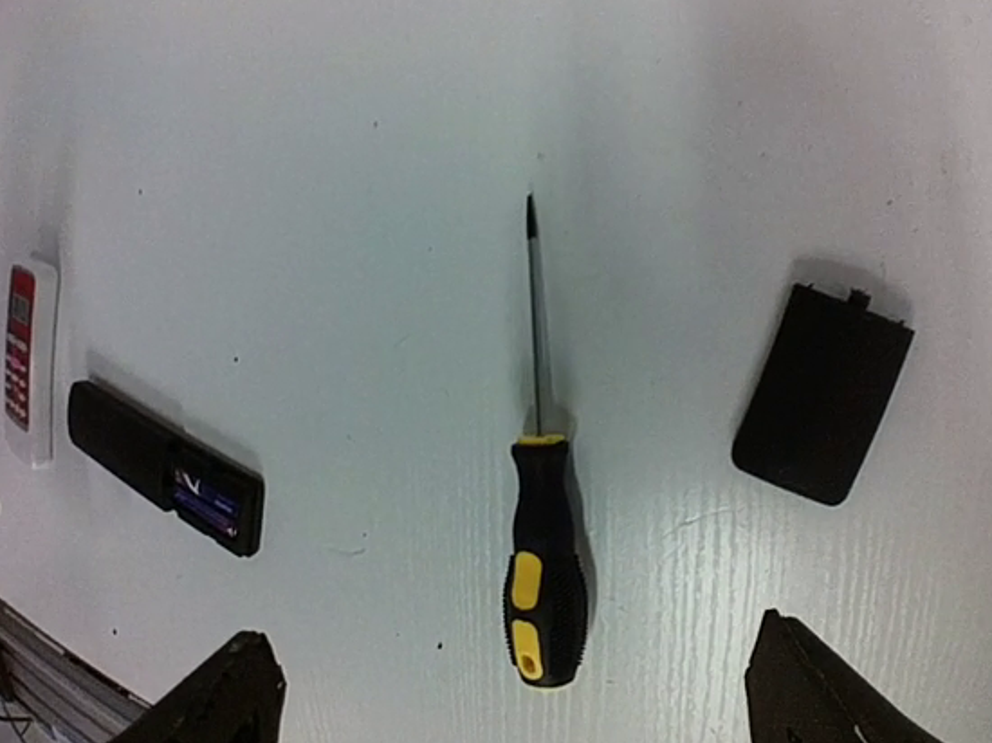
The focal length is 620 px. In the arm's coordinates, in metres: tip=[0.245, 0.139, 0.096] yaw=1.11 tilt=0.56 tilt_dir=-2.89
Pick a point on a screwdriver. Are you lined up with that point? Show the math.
Screwdriver: pixel (543, 536)
Going straight down, the gripper lands at: (634, 505)
Gap right in the image ≈ -0.023 m
Gap up in the image ≈ -0.007 m
Image right, in the arm's axes = (cos(yaw), sin(yaw)) = (cos(1.11), sin(1.11)) = (0.445, 0.896)
Image up, in the arm's axes = (-sin(yaw), cos(yaw)) = (-0.896, 0.445)
Move = gap right × image right + gap up × image up = -0.023 × (0.445, 0.896) + (-0.007) × (-0.896, 0.445) = (-0.004, -0.024) m
New position = tip + move = (0.245, 0.139) + (-0.004, -0.024) = (0.241, 0.115) m
Length of the move = √((-0.004)² + (-0.024)²) = 0.024 m
Lined up (within 0.02 m)? 0.024 ≥ 0.02, so no
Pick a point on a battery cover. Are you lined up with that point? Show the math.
Battery cover: pixel (825, 394)
Going straight down, the gripper lands at: (634, 505)
Gap right in the image ≈ 0.058 m
Gap up in the image ≈ 0.037 m
Image right, in the arm's axes = (cos(yaw), sin(yaw)) = (cos(1.11), sin(1.11)) = (0.445, 0.896)
Image up, in the arm's axes = (-sin(yaw), cos(yaw)) = (-0.896, 0.445)
Move = gap right × image right + gap up × image up = 0.058 × (0.445, 0.896) + 0.037 × (-0.896, 0.445) = (-0.007, 0.068) m
New position = tip + move = (0.245, 0.139) + (-0.007, 0.068) = (0.238, 0.207) m
Length of the move = √((-0.007)² + 0.068²) = 0.068 m
Lined up (within 0.02 m)? 0.068 ≥ 0.02, so no
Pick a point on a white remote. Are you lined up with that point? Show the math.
White remote: pixel (27, 363)
Going straight down, the gripper lands at: (634, 505)
Gap right in the image ≈ -0.355 m
Gap up in the image ≈ 0.042 m
Image right, in the arm's axes = (cos(yaw), sin(yaw)) = (cos(1.11), sin(1.11)) = (0.445, 0.896)
Image up, in the arm's axes = (-sin(yaw), cos(yaw)) = (-0.896, 0.445)
Move = gap right × image right + gap up × image up = -0.355 × (0.445, 0.896) + 0.042 × (-0.896, 0.445) = (-0.196, -0.299) m
New position = tip + move = (0.245, 0.139) + (-0.196, -0.299) = (0.049, -0.160) m
Length of the move = √((-0.196)² + (-0.299)²) = 0.358 m
Lined up (within 0.02 m)? 0.358 ≥ 0.02, so no
